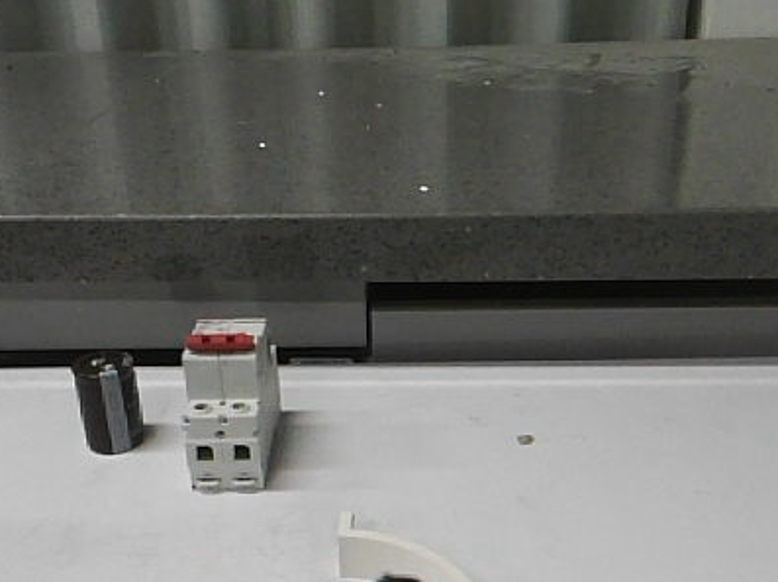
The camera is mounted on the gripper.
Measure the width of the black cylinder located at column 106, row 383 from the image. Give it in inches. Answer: 1.1 inches
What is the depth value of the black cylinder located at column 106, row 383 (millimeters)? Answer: 478 millimeters
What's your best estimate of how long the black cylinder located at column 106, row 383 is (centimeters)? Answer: 5.3 centimeters
